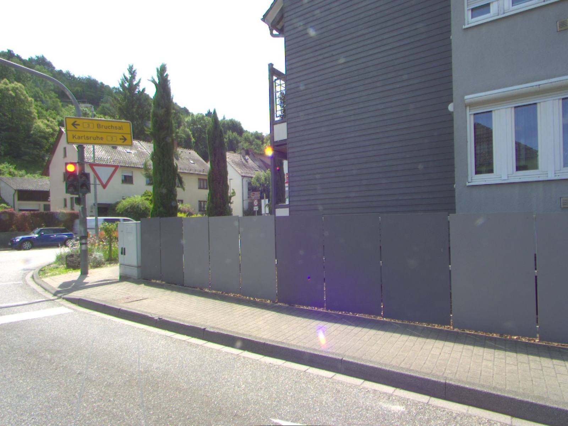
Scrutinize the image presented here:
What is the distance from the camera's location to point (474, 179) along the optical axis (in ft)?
19.8

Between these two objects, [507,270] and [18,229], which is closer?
[507,270]

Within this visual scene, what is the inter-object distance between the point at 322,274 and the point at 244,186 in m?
47.1

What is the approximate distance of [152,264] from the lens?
8.25m

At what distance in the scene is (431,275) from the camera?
4500 millimetres

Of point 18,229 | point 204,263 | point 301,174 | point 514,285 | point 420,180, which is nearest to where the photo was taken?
point 514,285

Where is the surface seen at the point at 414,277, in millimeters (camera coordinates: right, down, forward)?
(1755, 823, 4622)

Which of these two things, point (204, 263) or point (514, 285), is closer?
point (514, 285)

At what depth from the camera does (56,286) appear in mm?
8246

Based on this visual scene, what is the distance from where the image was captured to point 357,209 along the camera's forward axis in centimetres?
846

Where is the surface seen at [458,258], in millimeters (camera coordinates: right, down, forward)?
(2213, 555, 4366)

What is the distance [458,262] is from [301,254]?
228 centimetres

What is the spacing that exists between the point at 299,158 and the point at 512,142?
16.5 ft

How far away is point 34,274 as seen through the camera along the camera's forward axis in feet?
33.0

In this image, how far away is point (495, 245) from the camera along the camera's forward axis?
163 inches

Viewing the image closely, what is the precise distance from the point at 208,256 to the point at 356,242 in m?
3.18

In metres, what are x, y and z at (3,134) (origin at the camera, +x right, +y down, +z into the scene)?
(-47.23, -12.67, 59.91)

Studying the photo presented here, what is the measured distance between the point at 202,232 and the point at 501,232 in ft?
17.0

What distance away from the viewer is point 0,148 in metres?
59.0

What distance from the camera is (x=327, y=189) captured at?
8.99 m

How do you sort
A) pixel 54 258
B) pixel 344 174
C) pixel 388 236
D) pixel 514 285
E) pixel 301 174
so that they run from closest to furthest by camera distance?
pixel 514 285 → pixel 388 236 → pixel 344 174 → pixel 301 174 → pixel 54 258

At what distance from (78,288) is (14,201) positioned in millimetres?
45677

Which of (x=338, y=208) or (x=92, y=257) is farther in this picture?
(x=92, y=257)
